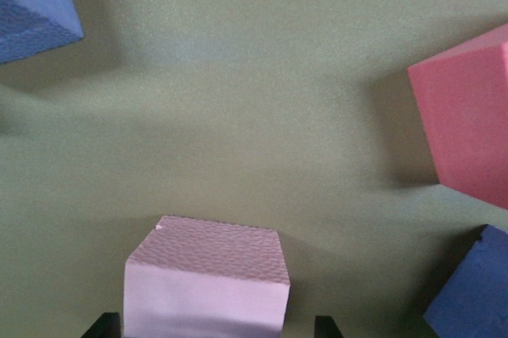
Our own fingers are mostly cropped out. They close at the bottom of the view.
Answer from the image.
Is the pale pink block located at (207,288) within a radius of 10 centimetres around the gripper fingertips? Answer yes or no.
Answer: Yes
